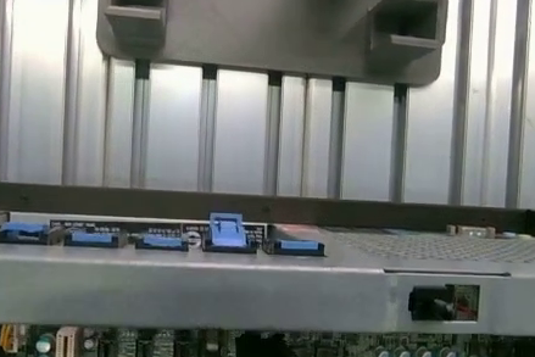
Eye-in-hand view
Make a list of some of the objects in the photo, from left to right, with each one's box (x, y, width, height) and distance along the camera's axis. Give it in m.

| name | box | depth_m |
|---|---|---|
| blue plastic latch | [0, 222, 48, 12] | 0.140 |
| blue plastic latch | [69, 232, 48, 13] | 0.139 |
| blue plastic latch | [143, 235, 40, 14] | 0.142 |
| blue plastic latch | [210, 213, 39, 36] | 0.156 |
| blue plastic latch | [278, 240, 44, 12] | 0.144 |

